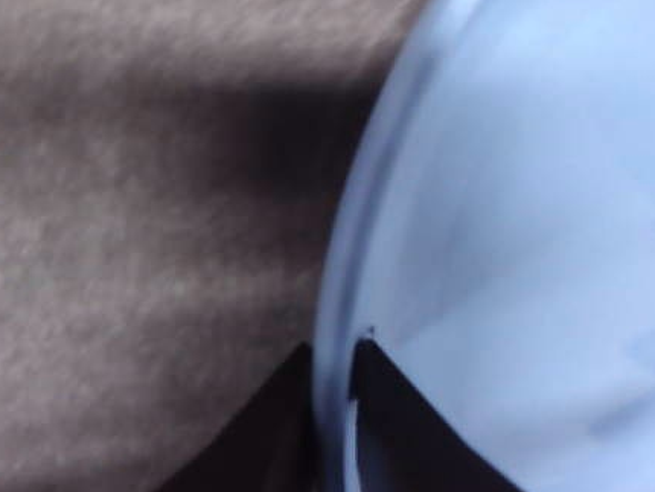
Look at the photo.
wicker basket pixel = not in frame
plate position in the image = (596, 221)
